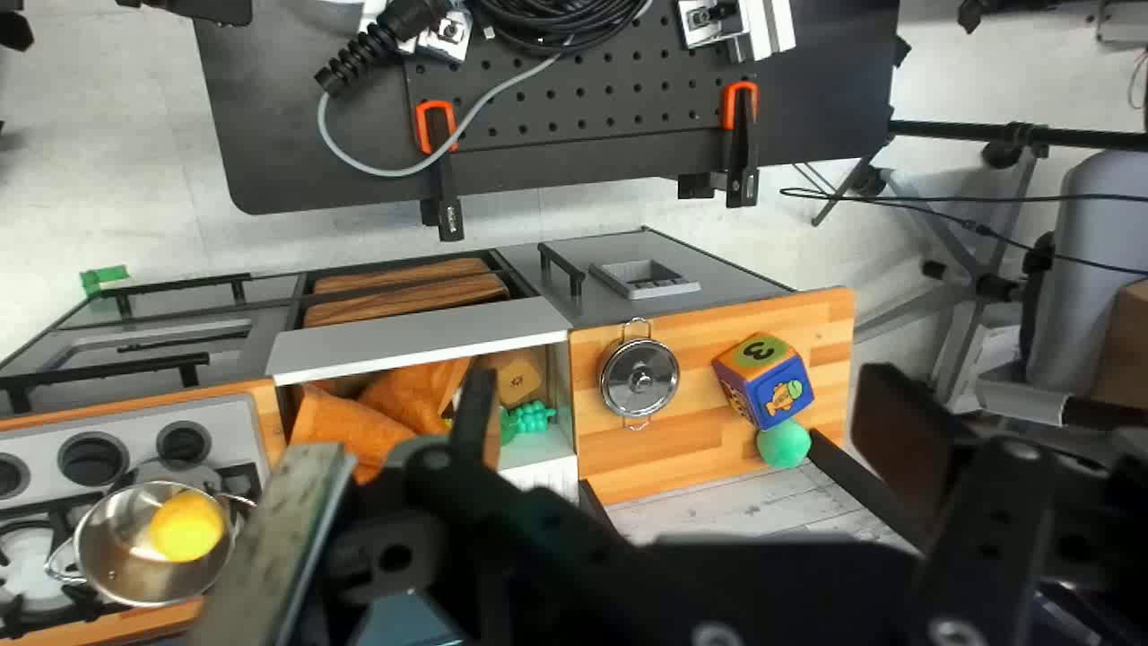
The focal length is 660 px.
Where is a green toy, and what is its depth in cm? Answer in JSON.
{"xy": [783, 440], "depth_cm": 83.6}
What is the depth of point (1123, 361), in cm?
107.3
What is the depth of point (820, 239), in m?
1.466
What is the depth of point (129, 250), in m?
1.122
